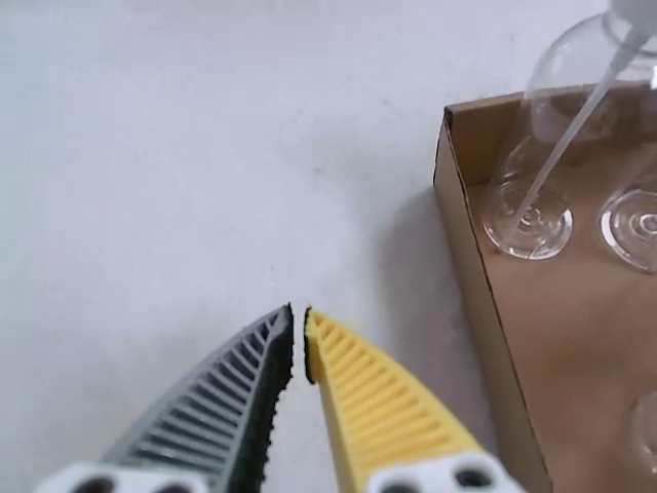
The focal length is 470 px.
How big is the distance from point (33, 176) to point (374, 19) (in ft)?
0.64

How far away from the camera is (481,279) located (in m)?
0.15

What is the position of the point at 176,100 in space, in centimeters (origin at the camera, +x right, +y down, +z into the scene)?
(-7.4, -7.4, 24.6)

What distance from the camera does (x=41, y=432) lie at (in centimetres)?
18.7

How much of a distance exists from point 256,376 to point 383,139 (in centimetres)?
15.5

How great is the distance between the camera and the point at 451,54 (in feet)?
0.80

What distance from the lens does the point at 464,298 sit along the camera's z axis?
19.2 centimetres

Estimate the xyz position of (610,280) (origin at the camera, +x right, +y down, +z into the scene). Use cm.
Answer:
(12.3, 1.6, 19.7)

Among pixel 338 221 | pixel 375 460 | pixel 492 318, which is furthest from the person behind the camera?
pixel 338 221

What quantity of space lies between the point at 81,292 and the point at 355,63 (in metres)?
0.17

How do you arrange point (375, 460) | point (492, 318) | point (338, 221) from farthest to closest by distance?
point (338, 221)
point (492, 318)
point (375, 460)

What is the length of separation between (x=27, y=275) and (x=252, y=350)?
0.16 m

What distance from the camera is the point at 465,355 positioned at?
188 millimetres

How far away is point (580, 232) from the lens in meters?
0.20

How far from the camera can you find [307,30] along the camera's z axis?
0.846 ft

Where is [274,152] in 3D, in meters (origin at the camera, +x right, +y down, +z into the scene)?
(-0.021, -0.044, 0.229)

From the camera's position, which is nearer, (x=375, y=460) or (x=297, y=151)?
(x=375, y=460)

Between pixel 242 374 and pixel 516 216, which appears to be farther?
pixel 516 216

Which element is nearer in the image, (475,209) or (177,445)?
(177,445)

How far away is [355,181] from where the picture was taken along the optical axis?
0.719ft

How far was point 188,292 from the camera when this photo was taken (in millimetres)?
205

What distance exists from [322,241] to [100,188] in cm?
11.3

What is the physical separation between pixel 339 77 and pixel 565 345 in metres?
0.17
